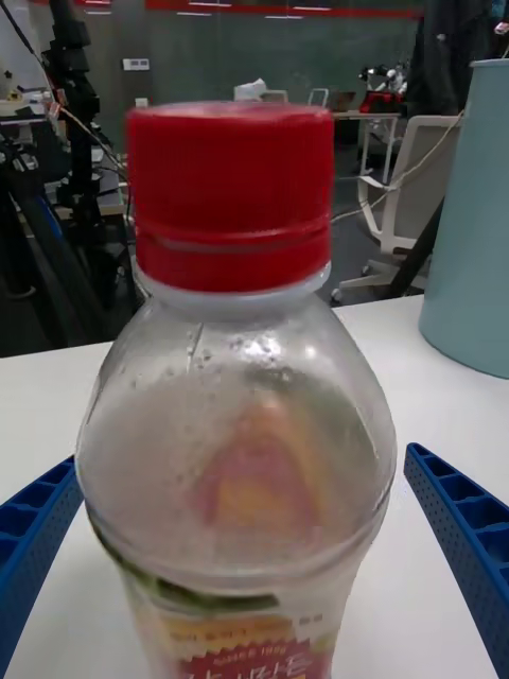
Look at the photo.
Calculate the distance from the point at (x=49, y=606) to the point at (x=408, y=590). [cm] 16.9 cm
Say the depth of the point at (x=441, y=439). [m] 0.284 m
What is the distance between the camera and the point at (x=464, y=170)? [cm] 31.5 cm
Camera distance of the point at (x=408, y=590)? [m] 0.196 m
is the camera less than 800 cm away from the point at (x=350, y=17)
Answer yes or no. yes
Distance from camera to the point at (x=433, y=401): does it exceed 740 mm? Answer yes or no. no
